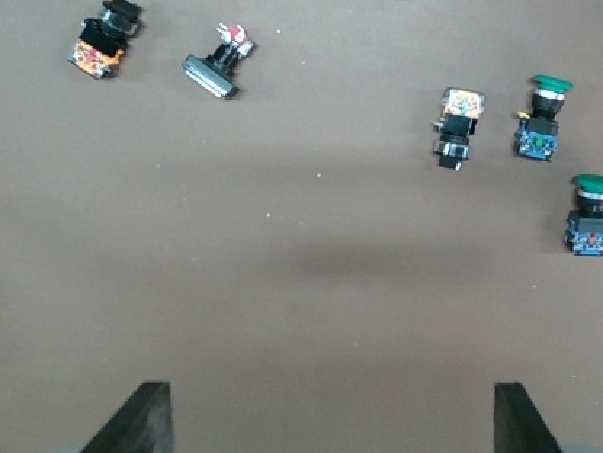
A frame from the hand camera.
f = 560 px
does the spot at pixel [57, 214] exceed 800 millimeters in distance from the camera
no

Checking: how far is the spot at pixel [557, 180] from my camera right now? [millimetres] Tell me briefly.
Close to 539 millimeters.

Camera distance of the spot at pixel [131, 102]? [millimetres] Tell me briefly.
566 millimeters from the camera.

